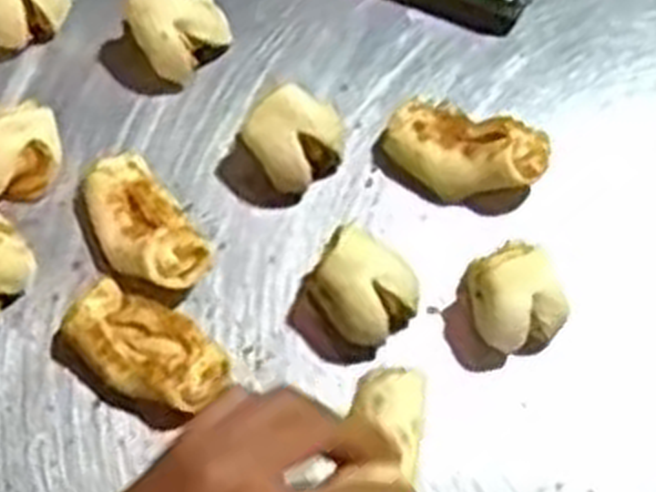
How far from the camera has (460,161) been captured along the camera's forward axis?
0.671 m

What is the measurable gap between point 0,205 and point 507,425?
304mm

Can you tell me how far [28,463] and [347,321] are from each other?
182 millimetres

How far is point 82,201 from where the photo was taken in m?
0.675

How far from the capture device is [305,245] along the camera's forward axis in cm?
68.0

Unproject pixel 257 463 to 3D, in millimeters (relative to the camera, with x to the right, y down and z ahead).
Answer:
(-26, 82, 454)

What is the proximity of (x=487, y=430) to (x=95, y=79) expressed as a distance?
309 mm

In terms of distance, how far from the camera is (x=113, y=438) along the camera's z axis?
641 millimetres

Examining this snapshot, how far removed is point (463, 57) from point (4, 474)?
0.354 metres

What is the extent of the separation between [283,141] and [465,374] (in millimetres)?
161

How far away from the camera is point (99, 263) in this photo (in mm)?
666

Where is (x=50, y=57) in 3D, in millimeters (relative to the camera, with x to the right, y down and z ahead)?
(-165, -112, 726)

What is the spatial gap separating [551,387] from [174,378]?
0.202 meters

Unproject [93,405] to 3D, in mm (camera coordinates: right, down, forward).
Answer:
(-124, 85, 642)

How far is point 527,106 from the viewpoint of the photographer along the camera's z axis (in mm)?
714

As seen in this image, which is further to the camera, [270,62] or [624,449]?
[270,62]

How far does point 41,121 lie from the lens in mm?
666

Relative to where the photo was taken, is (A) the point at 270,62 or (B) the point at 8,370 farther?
(A) the point at 270,62

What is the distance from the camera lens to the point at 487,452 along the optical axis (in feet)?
2.068

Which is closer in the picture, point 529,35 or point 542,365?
point 542,365

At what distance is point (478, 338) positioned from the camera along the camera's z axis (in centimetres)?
65.0
